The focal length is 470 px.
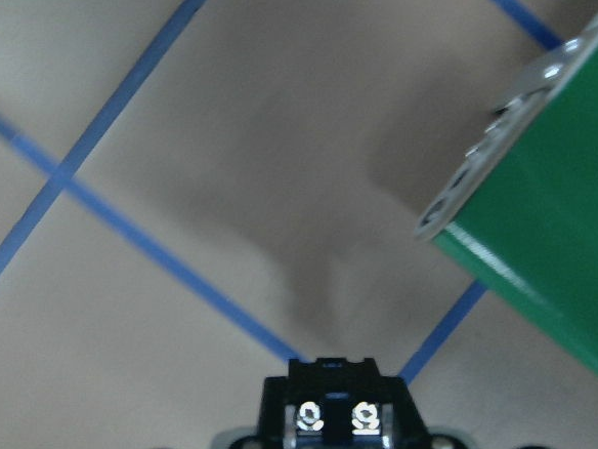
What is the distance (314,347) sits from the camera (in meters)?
0.293

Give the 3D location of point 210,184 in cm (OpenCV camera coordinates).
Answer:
(-5.3, -2.4, 28.4)

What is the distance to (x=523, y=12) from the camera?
10.85 inches

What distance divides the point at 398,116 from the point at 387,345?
0.461 ft

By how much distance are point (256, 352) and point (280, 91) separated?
158 mm

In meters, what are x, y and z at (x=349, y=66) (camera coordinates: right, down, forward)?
(0.030, -0.093, 0.279)

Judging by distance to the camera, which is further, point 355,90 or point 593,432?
point 593,432

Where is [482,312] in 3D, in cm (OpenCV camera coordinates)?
(11.4, 5.4, 29.2)

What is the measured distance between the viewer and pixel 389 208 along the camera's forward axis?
0.286 m

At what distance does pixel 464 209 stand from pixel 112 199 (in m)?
0.199

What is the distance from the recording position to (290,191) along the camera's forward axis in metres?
0.285

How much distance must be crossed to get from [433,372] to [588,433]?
11.0 centimetres

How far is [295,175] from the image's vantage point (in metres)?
0.284

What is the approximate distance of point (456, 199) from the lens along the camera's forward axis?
21.4 cm

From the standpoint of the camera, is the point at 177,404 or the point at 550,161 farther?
the point at 177,404

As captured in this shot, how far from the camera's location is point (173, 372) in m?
0.293

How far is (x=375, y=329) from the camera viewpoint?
29.3cm

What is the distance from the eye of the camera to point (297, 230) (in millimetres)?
287

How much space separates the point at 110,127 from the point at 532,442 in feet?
1.074

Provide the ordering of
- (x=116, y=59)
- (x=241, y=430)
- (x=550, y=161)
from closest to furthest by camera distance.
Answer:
(x=550, y=161)
(x=116, y=59)
(x=241, y=430)

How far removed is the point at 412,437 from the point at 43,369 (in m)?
0.256

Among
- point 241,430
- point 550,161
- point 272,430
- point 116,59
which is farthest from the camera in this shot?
point 241,430

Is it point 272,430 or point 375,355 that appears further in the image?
point 375,355
